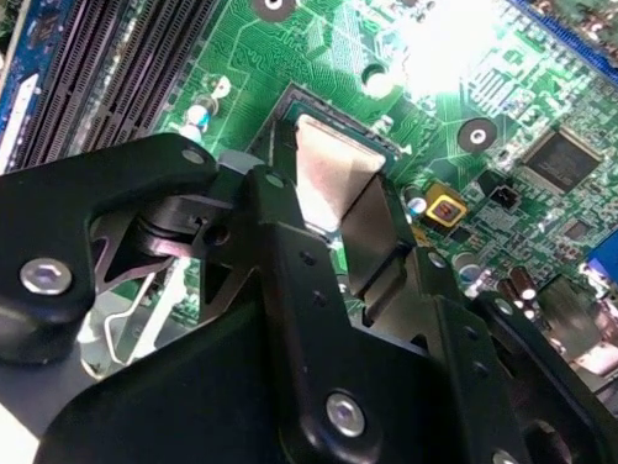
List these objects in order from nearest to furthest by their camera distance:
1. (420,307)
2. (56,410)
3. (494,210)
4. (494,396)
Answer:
(56,410) < (494,396) < (420,307) < (494,210)

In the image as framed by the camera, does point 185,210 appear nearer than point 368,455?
No

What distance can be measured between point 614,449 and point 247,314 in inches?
2.83

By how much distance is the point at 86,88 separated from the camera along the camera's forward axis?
13.7 cm

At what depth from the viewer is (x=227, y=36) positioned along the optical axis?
0.445ft

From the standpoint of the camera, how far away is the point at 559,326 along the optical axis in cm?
18.0

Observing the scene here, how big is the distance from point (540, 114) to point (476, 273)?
0.059 m

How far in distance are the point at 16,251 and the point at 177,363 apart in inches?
1.05

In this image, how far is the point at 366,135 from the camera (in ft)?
0.501

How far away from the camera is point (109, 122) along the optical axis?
0.144 meters

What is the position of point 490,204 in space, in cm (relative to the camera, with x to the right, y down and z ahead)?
(6.3, -1.0, 17.1)

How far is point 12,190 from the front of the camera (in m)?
0.074

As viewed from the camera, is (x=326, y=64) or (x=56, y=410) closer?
(x=56, y=410)

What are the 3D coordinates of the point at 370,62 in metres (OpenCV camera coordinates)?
(0.018, -0.050, 0.141)

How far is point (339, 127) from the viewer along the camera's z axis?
14.9 cm

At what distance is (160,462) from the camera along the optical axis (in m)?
0.055

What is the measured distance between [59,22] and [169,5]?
0.029 metres

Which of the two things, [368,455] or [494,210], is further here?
[494,210]

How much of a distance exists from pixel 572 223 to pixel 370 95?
89 mm

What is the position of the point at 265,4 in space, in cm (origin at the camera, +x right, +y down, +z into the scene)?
(-1.2, -6.3, 13.1)

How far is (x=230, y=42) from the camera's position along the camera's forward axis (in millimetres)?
137

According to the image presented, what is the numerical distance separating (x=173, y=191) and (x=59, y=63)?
0.217ft

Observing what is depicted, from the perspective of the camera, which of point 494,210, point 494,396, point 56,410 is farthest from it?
point 494,210
